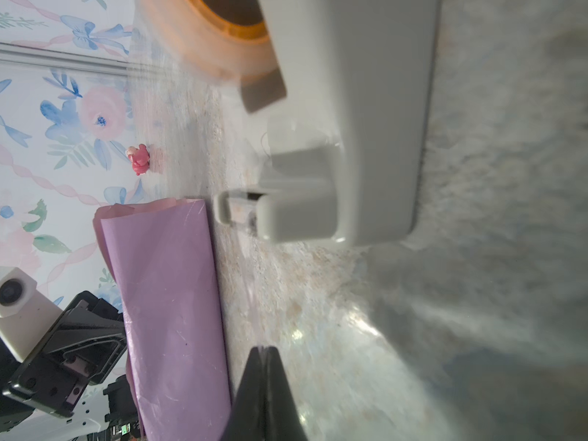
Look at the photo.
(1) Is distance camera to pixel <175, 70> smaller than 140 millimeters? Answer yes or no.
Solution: no
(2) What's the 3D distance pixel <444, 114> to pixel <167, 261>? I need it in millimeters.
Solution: They're about 193 millimeters apart.
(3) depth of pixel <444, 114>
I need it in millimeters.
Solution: Depth: 66 millimeters.
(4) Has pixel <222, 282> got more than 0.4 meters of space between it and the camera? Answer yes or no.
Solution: no
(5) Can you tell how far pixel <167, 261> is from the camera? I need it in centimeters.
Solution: About 18.8 centimeters from the camera.
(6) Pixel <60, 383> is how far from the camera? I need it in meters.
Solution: Estimated at 0.213 meters.
